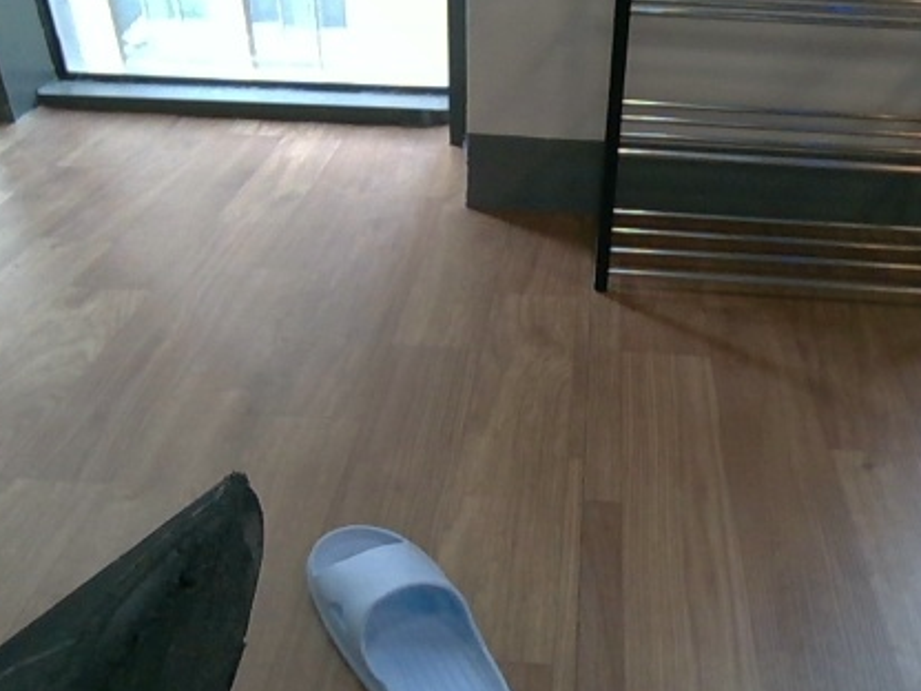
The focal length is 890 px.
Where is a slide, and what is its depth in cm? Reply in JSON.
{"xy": [417, 656], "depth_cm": 63.8}
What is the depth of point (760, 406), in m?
0.920
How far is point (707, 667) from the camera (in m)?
0.660
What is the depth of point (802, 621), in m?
0.695
